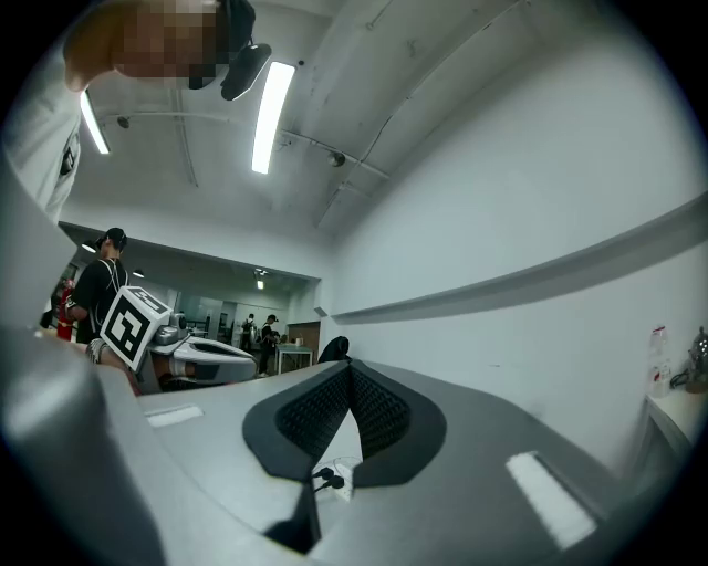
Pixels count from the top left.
From the spot at pixel <423, 263>, how far is the spot at pixel <343, 126> in metres? around 1.7 metres
The spot at pixel <454, 312> is less than 2 metres from camera, true? Reply YES or NO. YES
Compute the depth of the spot at pixel <281, 171> in camera coordinates. Give it in metres. around 2.0 metres
What's the range from the camera to the spot at pixel <472, 191> in metres? around 0.9 metres
Find the depth of the spot at pixel <353, 329>. Give it in metres. around 2.3 metres
depth of the spot at pixel <423, 263>
Give it in metres. around 1.3 metres
Work out whether the spot at pixel <343, 126> or the spot at pixel <205, 303> is the more distant one. the spot at pixel <205, 303>
